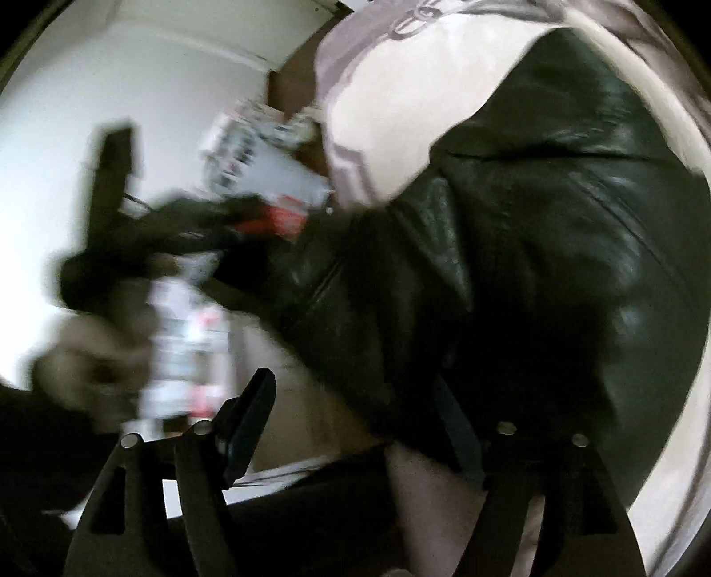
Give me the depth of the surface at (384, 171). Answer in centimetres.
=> 27.6
